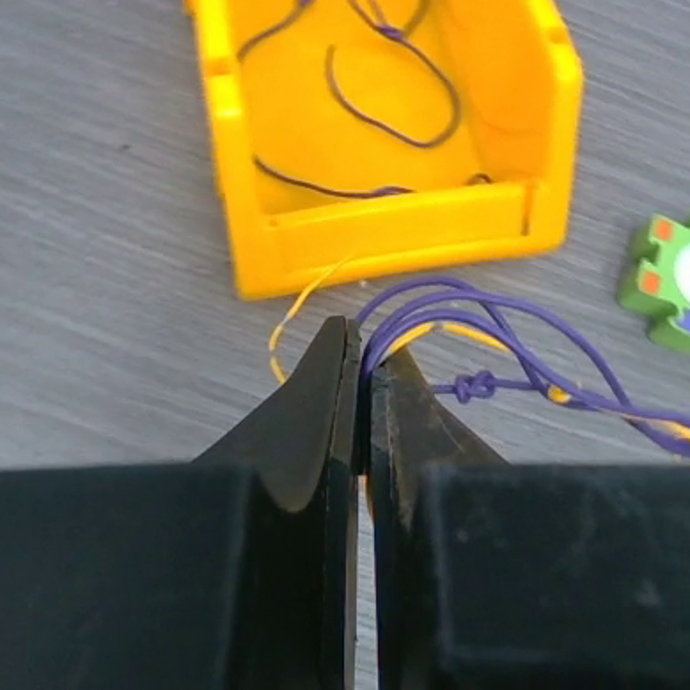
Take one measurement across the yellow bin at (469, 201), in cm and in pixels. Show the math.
Physical size ≈ 12.1 cm
Opposite edges: (201, 70), (558, 12)
Size in the image = sqrt((558 - 201)^2 + (70 - 12)^2) = 362 px
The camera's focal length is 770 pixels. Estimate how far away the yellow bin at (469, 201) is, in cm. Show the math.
Distance from the camera = focal length * physical size / size in the image = 770 * 12.1 / 362 = 25.7 cm
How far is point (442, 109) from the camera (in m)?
0.328
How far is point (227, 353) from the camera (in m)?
0.275
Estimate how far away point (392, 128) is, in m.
0.321
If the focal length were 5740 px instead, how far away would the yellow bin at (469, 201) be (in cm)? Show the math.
Distance from the camera = focal length * physical size / size in the image = 5740 * 12.1 / 362 = 191.9 cm
